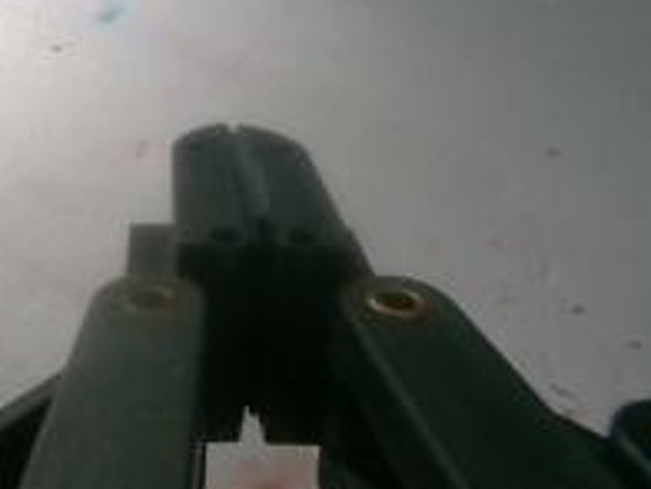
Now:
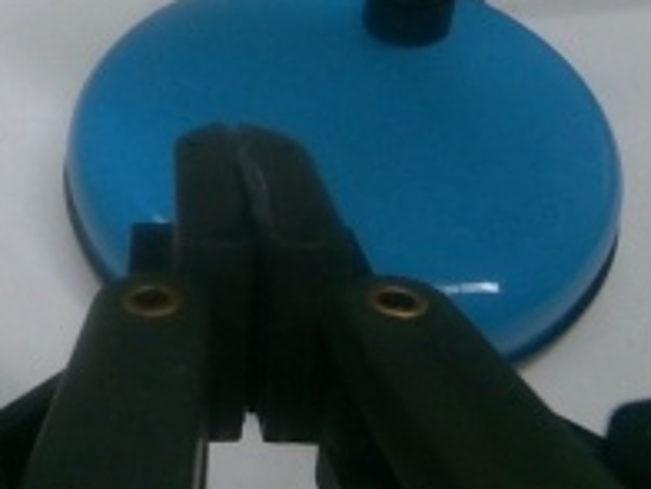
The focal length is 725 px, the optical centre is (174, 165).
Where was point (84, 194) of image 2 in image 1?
out of view
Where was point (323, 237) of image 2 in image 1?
on the gripper
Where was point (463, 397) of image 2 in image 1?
on the gripper
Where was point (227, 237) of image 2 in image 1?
on the gripper
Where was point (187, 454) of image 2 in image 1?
on the gripper
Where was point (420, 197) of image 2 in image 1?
out of view
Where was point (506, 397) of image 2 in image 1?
on the gripper
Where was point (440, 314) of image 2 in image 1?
on the gripper
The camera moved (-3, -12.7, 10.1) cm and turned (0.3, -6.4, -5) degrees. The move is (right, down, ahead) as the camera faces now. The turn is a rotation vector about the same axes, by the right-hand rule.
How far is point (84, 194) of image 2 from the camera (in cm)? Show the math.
In image 1: out of view, so can't triangulate
Estimated depth ≈ 17.6 cm
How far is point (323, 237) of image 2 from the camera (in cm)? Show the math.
In image 1: it moves with the camera, so can't triangulate
Estimated depth ≈ 7.9 cm
